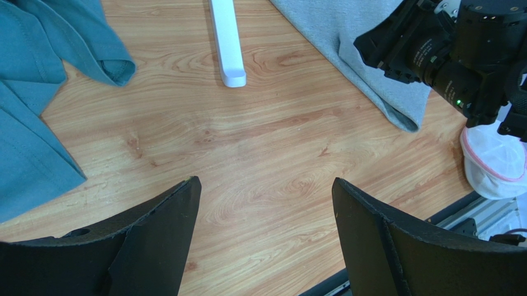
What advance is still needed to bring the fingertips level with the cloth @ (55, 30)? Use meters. It's 0.188 m.
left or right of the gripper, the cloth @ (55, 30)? Left.
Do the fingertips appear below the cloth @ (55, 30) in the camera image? Yes.
